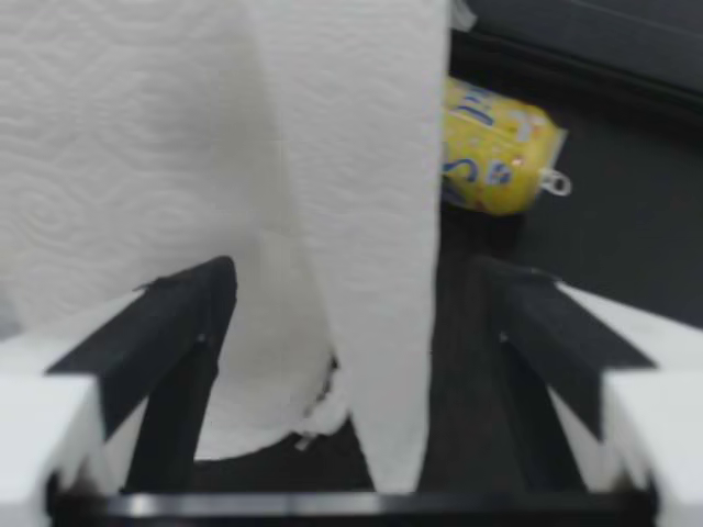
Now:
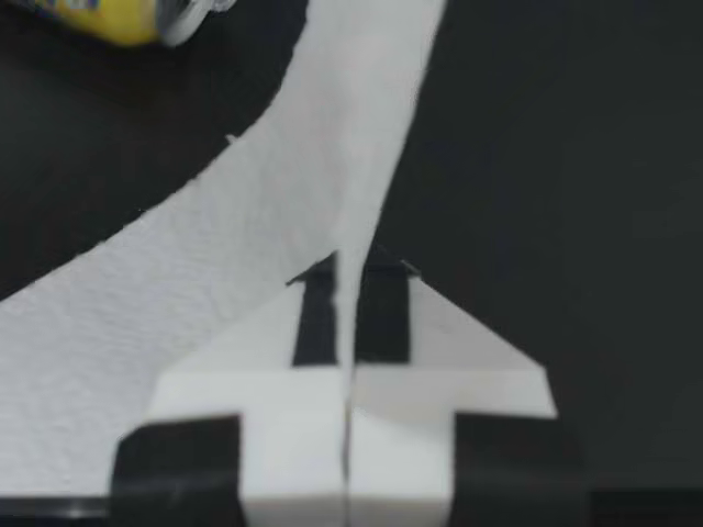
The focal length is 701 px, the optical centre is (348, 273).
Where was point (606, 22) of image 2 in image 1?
out of view
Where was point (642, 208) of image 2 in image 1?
out of view
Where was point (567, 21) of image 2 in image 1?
out of view
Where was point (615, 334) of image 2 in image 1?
out of view
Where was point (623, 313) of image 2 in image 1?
out of view
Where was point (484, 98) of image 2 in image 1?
out of view
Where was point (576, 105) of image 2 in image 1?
out of view
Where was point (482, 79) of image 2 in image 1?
out of view
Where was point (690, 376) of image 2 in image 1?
out of view
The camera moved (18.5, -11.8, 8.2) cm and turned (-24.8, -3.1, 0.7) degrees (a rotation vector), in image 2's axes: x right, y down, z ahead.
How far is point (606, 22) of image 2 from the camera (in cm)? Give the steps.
In image 1: out of view, so can't triangulate
Estimated depth ≈ 28.9 cm
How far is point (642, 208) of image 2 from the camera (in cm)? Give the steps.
In image 1: out of view, so can't triangulate
Estimated depth ≈ 26.0 cm
